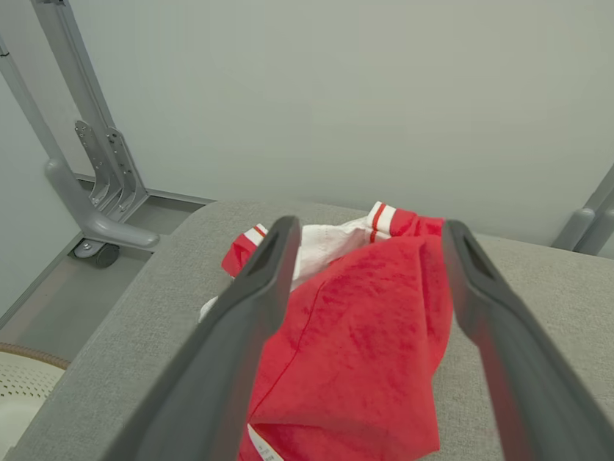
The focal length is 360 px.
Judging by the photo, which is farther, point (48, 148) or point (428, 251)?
point (48, 148)

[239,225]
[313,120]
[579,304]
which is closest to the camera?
[579,304]

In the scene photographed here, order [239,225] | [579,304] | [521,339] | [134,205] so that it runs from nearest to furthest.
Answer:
[521,339], [579,304], [239,225], [134,205]

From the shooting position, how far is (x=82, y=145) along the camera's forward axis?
2.298 feet

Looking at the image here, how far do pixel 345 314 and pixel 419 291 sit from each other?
45 millimetres

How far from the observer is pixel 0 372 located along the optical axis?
20.74 inches

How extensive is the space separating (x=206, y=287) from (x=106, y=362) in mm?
92

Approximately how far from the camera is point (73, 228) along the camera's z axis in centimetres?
71.6

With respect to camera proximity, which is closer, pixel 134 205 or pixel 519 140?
pixel 519 140

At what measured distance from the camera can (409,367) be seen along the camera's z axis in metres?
0.203

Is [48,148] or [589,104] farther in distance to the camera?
[48,148]

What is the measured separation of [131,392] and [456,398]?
0.787ft

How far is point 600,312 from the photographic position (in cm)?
30.2

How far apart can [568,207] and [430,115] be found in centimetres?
35.3

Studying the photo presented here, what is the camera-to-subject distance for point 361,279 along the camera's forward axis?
0.208 metres

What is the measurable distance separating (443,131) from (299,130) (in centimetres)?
21.9

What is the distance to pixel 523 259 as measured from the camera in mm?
352

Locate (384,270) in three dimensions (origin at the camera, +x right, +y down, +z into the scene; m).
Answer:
(0.045, 0.023, 0.203)

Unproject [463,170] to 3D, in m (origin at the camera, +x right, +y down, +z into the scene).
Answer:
(0.257, -0.099, 0.556)

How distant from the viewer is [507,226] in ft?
2.140

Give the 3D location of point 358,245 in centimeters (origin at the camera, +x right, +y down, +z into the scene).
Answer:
(3.3, 0.9, 22.5)

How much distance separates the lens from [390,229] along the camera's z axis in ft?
0.718

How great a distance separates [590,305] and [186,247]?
0.404 metres
